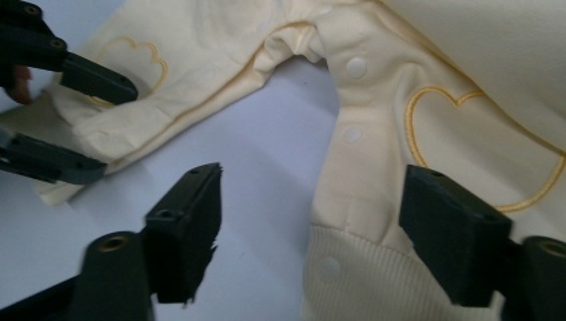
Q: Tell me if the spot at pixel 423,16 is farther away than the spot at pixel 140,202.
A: Nope.
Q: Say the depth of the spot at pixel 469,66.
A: Approximately 0.106 metres.
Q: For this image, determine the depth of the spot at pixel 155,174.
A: Approximately 0.175 metres.
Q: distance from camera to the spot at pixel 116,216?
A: Approximately 0.170 metres.
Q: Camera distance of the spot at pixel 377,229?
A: Approximately 0.109 metres.
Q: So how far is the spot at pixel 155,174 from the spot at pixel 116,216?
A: Approximately 0.032 metres.
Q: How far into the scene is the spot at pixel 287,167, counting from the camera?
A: Approximately 0.153 metres.
